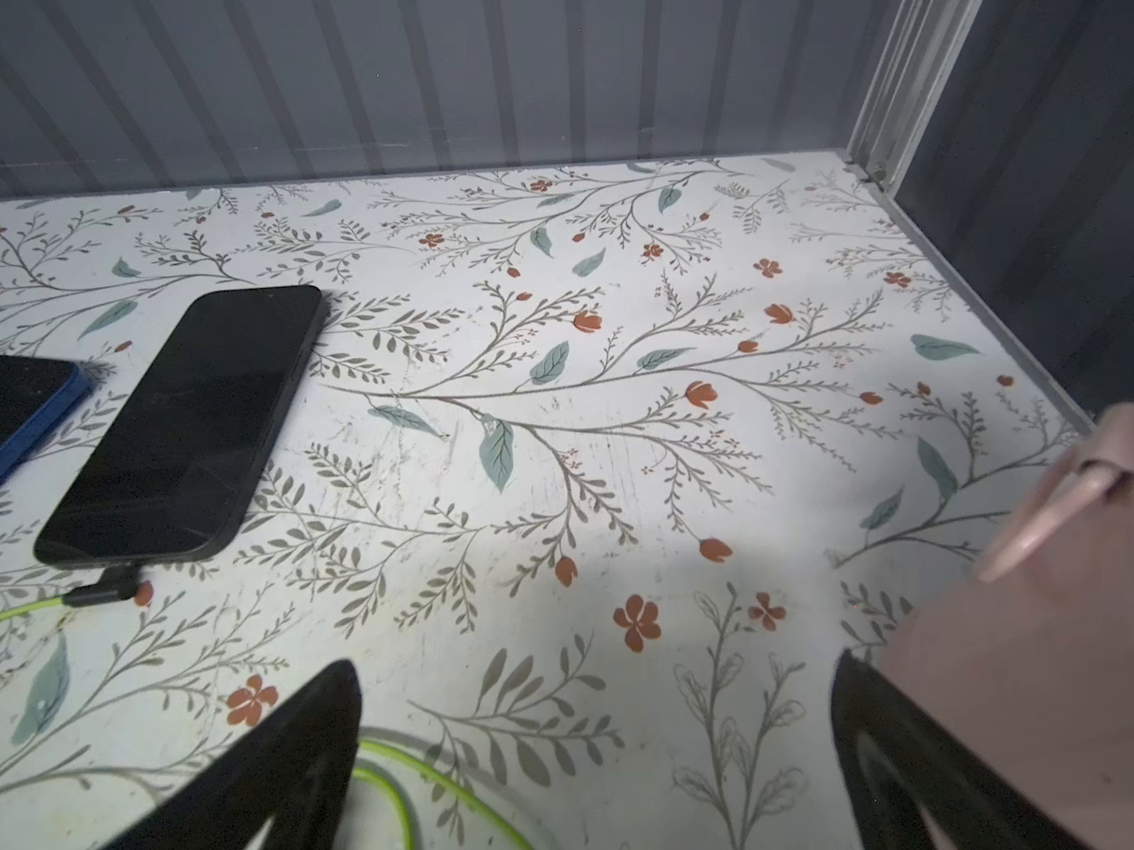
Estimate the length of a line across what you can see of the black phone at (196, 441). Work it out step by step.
Physical size ≈ 14.6 cm
Opposite edges: (118, 561), (298, 285)
Size in pixels = √((298 − 118)² + (561 − 285)²) = 330 px
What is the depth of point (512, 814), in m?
0.136
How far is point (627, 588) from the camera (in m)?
0.175
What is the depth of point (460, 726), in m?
0.150
